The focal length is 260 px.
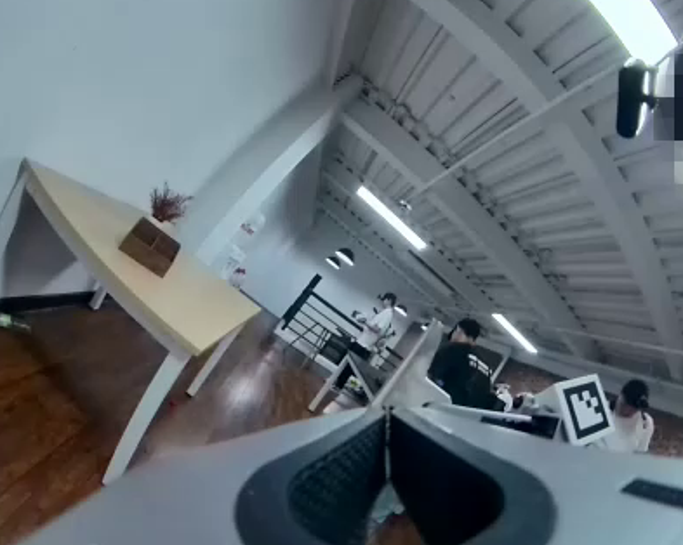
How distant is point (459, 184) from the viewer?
2.17 metres

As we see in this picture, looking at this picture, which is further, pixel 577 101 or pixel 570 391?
pixel 577 101

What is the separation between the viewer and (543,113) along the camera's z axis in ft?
3.19

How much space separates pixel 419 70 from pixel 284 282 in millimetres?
3014

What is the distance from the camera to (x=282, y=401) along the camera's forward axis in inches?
86.97

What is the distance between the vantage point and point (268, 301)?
372.8 centimetres

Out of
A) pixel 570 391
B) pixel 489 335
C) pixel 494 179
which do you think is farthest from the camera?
pixel 489 335

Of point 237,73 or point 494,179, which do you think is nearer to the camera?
point 237,73

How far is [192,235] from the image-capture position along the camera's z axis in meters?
1.80

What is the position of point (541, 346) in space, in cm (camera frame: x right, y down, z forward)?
(256.1, 97.4, 270.6)

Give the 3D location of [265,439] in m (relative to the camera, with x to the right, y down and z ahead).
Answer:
(-0.026, 0.054, 0.076)

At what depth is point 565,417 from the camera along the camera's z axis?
0.17 m

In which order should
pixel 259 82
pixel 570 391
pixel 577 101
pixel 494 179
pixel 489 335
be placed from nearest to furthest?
pixel 570 391 → pixel 577 101 → pixel 259 82 → pixel 494 179 → pixel 489 335

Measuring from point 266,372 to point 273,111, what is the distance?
7.657 feet

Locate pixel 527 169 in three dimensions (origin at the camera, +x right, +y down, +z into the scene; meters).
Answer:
(1.368, -0.805, 1.587)

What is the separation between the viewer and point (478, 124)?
163.7 centimetres

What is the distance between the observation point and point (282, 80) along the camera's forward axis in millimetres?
1533

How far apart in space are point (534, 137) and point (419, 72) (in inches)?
38.68

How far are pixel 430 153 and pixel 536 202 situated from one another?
3.365 ft

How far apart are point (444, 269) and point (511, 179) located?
1603 millimetres

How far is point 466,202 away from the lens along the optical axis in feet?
7.10

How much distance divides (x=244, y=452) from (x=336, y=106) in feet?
7.91

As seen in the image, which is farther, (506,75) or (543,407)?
(506,75)
